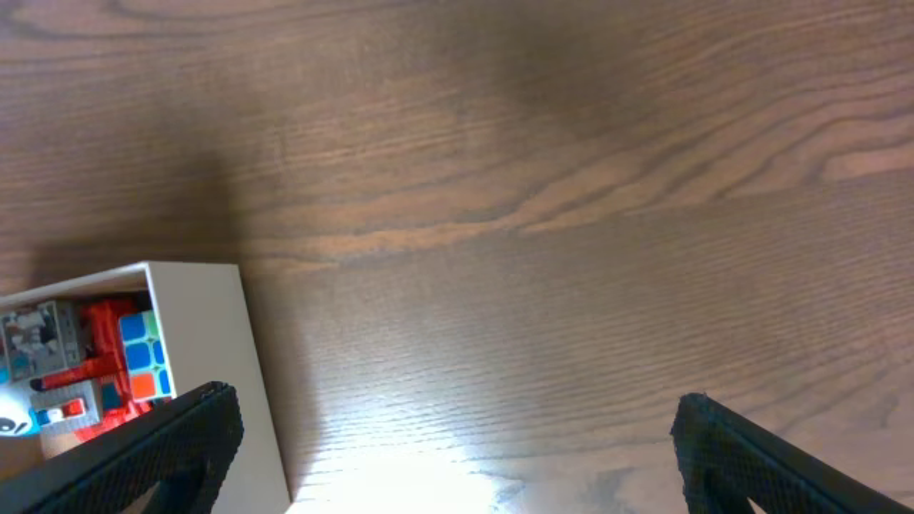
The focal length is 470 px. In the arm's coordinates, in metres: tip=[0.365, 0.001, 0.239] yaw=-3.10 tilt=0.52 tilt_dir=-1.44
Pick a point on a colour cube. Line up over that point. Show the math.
Colour cube: pixel (144, 350)
Where the gripper would land: (471, 332)
Gap right in the picture ≈ -0.208 m
Gap up in the picture ≈ -0.010 m
Picture right, in the arm's axes = (cos(yaw), sin(yaw)) = (cos(-3.10), sin(-3.10)) = (-0.999, -0.042)
Picture up, in the arm's axes = (-sin(yaw), cos(yaw)) = (0.042, -0.999)
Move = gap right × picture right + gap up × picture up = -0.208 × (-0.999, -0.042) + (-0.010) × (0.042, -0.999) = (0.207, 0.019) m
Goal = tip + move = (0.365, 0.001) + (0.207, 0.019) = (0.572, 0.020) m
Distance to move = √(0.207² + 0.019²) = 0.208 m
Already lined up (within 0.02 m)? 0.208 ≥ 0.02, so no
